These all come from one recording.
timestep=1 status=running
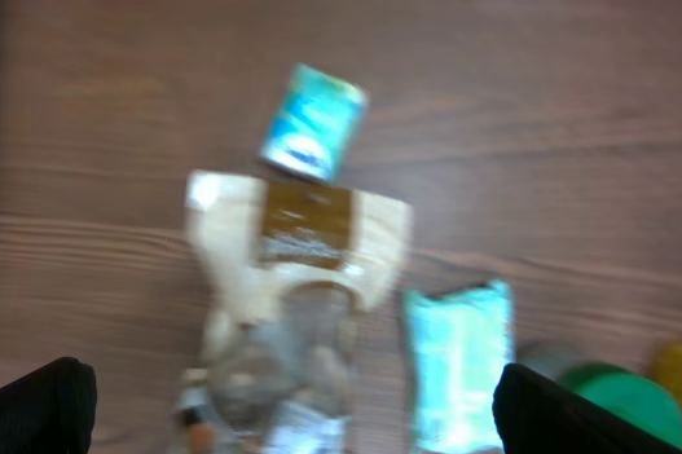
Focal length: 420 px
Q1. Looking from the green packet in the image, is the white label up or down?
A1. down

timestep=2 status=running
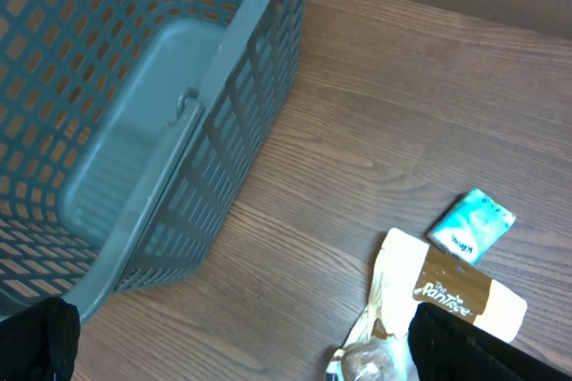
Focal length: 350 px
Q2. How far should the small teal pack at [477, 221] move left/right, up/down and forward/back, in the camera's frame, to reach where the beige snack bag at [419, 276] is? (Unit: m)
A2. 0.073 left, 0.055 down and 0.019 back

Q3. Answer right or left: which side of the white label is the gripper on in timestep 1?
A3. left

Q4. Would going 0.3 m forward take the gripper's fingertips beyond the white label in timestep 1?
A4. yes

